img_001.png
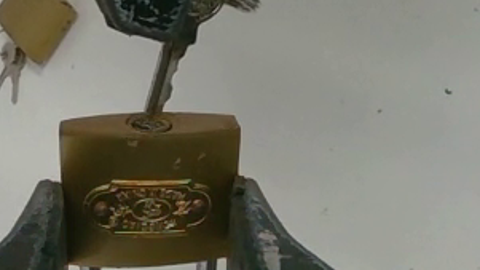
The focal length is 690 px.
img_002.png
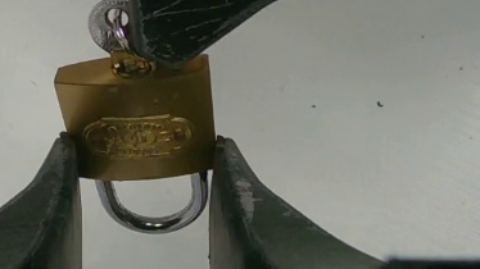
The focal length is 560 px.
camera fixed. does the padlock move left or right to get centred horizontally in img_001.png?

Right

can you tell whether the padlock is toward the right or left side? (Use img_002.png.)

Left

